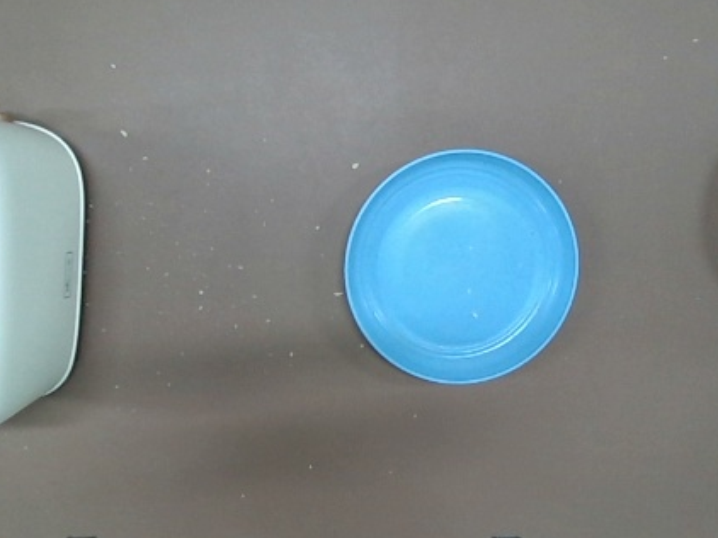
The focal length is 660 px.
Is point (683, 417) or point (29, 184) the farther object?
point (683, 417)

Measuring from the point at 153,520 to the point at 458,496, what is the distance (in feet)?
0.929

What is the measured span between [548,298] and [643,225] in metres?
0.109

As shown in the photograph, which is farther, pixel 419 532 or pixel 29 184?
pixel 419 532

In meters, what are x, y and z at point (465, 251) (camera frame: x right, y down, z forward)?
(0.091, -0.015, 0.575)

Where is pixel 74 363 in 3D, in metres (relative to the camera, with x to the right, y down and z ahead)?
(-0.253, 0.084, 0.571)

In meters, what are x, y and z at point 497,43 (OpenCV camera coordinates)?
(0.116, -0.189, 0.567)

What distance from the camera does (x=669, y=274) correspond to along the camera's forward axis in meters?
0.597

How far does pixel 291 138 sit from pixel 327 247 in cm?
9.7

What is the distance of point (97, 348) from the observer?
0.572 m

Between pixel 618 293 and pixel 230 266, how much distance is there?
1.134 feet

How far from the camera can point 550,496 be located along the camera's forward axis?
0.611m

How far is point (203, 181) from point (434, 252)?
8.16 inches

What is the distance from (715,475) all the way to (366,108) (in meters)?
0.470

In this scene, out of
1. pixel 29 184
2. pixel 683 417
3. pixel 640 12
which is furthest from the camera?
pixel 683 417

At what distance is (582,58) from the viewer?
1.878ft

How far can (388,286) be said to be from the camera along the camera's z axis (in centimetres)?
57.3

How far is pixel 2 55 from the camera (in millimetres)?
542

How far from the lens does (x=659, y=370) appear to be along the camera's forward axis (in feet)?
1.985

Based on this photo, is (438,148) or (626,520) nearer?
(438,148)

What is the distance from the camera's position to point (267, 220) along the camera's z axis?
1.869 feet

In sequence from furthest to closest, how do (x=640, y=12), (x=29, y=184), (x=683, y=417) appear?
(x=683, y=417) > (x=640, y=12) > (x=29, y=184)

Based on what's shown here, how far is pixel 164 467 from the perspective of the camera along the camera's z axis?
0.587 metres
